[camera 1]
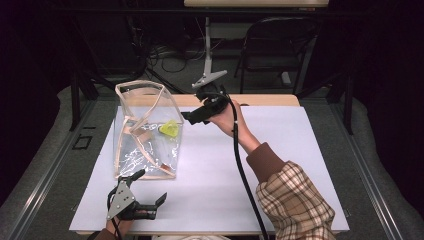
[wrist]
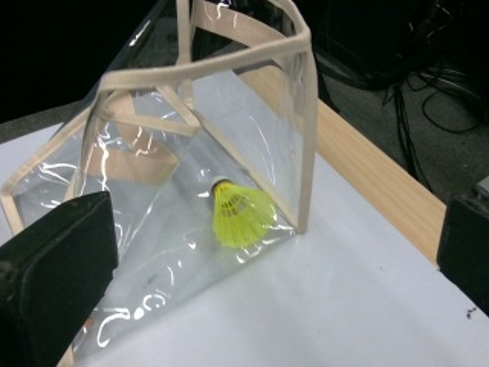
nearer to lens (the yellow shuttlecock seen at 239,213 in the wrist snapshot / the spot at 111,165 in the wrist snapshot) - The spot at 111,165 in the wrist snapshot.
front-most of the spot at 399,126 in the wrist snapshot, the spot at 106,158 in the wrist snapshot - The spot at 106,158 in the wrist snapshot.
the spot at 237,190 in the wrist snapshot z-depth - 34 centimeters.
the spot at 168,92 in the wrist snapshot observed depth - 33 centimeters.
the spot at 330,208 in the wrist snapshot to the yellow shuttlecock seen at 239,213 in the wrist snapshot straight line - 11 centimeters.
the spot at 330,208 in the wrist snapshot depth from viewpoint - 37 centimeters.
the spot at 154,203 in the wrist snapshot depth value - 36 centimeters.
